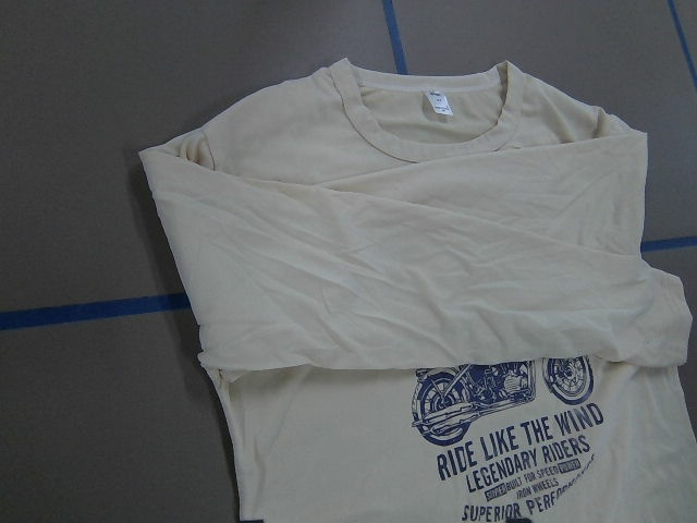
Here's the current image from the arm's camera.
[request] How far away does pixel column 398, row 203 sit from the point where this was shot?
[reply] 39.1 cm
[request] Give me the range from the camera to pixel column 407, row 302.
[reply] 37.2 cm
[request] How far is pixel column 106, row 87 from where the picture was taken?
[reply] 33.2 cm
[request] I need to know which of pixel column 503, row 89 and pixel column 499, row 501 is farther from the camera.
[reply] pixel column 503, row 89
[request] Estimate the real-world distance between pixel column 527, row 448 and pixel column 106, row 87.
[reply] 39.4 cm
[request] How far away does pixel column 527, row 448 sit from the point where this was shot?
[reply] 38.5 cm
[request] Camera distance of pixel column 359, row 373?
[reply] 35.0 cm
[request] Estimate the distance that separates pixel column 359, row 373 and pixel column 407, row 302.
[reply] 6.3 cm
